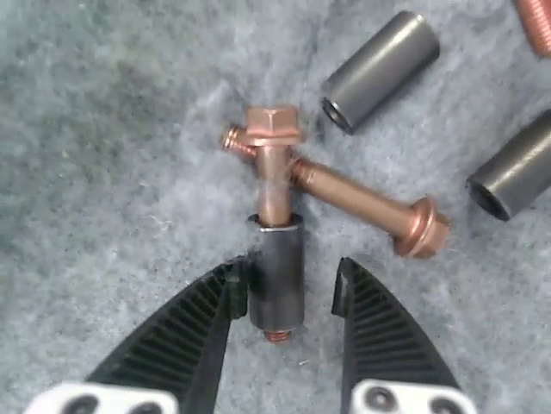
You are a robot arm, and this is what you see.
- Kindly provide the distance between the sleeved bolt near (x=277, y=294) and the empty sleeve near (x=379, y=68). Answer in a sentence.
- distance from the sleeved bolt to the empty sleeve is roughly 0.08 m
